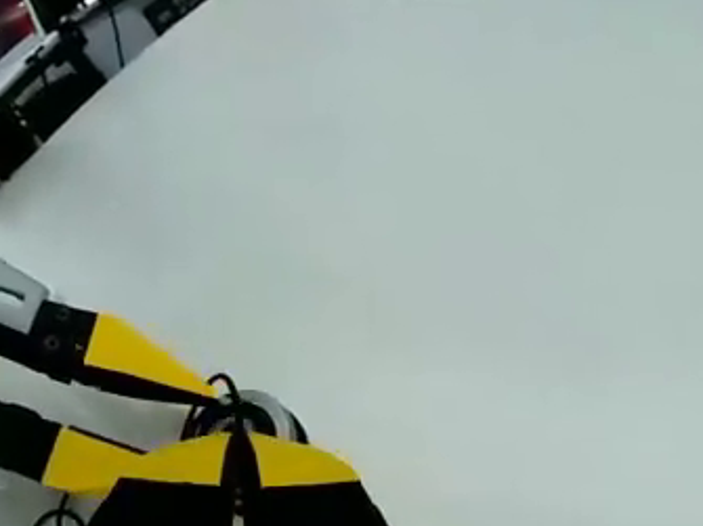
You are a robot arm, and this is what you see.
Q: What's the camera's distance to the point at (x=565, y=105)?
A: Looks like 21.9 centimetres.
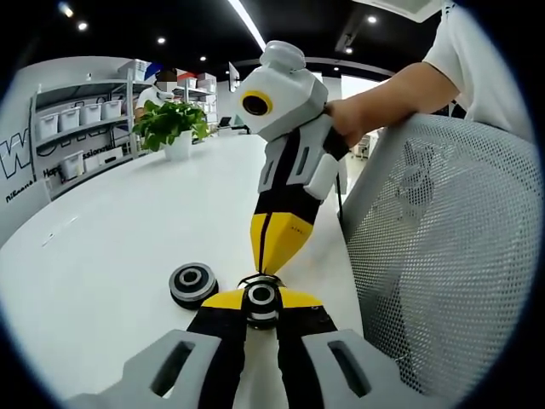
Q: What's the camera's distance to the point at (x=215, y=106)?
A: Looks like 402.1 centimetres.
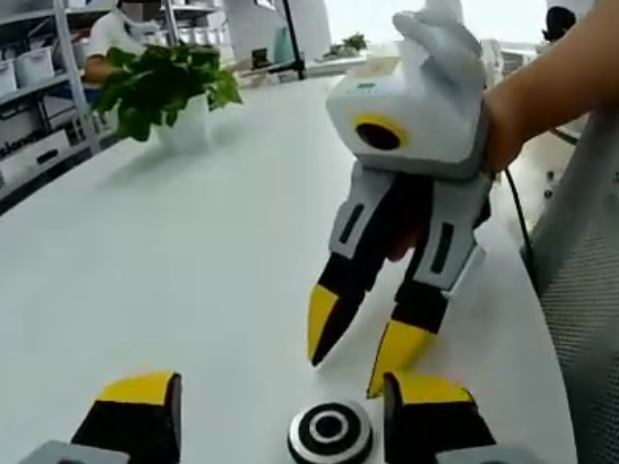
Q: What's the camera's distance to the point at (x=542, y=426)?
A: Looks like 13.2 centimetres.
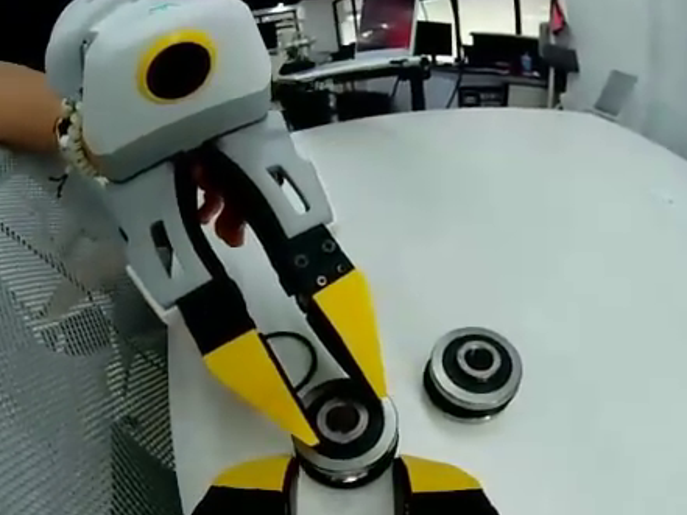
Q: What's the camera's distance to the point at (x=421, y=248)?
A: Looks like 22.9 centimetres.
